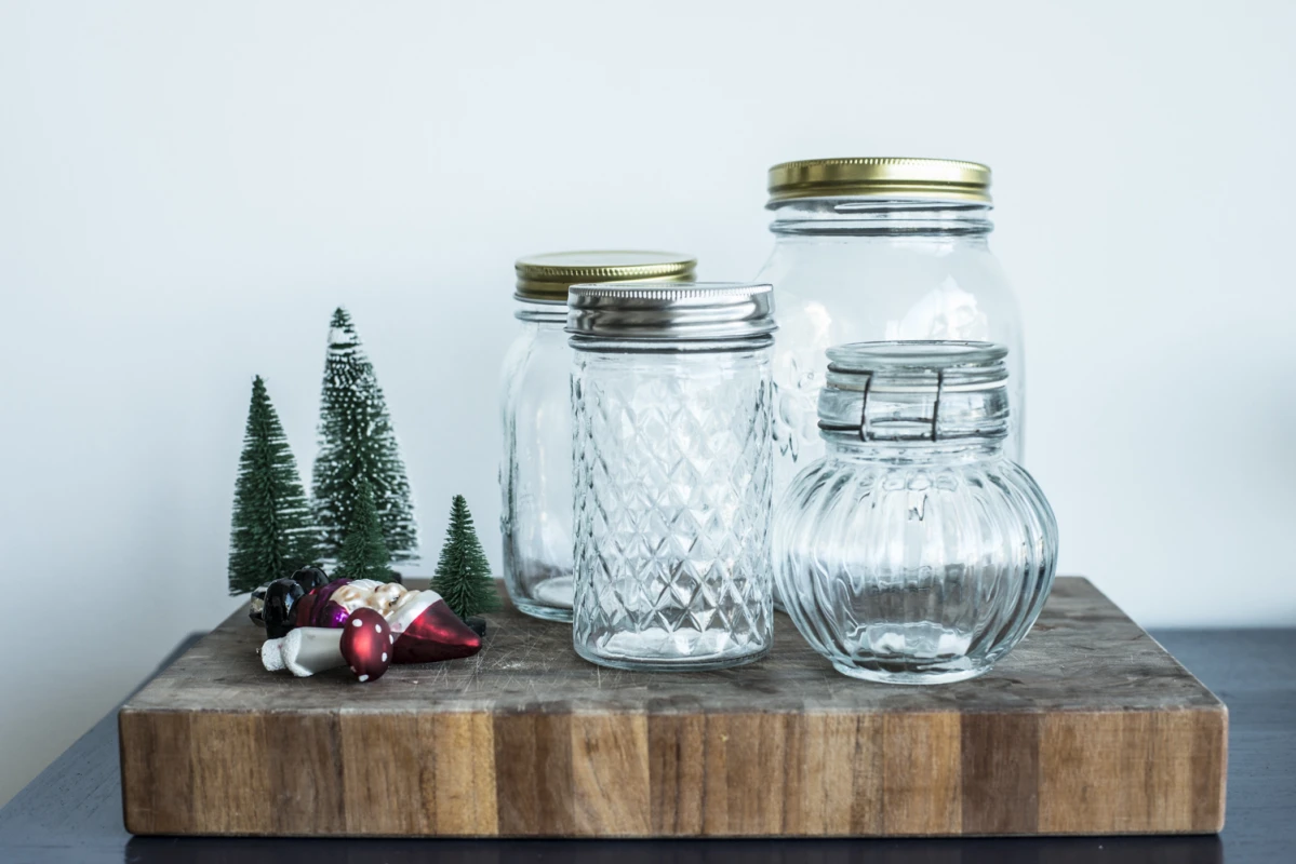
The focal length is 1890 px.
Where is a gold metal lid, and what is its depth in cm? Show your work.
Pixel: (880, 179)
Endpoints: (772, 179), (989, 179)
Apparent span = 989 - 772 = 217 px
Physical span ≈ 8.3 cm
Distance = focal length × physical span / apparent span = 1890 × 8.3 / 217 = 72.3 cm
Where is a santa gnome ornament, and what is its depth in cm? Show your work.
Pixel: (370, 631)
Endpoints: (263, 644), (476, 634)
Apparent span = √((476 - 263)² + (644 - 634)²) = 213 px
Physical span ≈ 7.7 cm
Distance = focal length × physical span / apparent span = 1890 × 7.7 / 213 = 68.3 cm
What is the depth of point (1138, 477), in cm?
92.1
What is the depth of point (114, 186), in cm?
90.0
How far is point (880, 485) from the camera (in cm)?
65.2
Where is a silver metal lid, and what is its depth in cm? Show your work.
Pixel: (670, 311)
Endpoints: (569, 311), (772, 311)
Apparent span = 772 - 569 = 203 px
Physical span ≈ 7.0 cm
Distance = focal length × physical span / apparent span = 1890 × 7.0 / 203 = 65.2 cm
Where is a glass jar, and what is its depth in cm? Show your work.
Pixel: (671, 473)
Endpoints: (671, 286), (671, 667)
Apparent span = 667 - 286 = 381 px
Physical span ≈ 13.8 cm
Distance = focal length × physical span / apparent span = 1890 × 13.8 / 381 = 68.5 cm
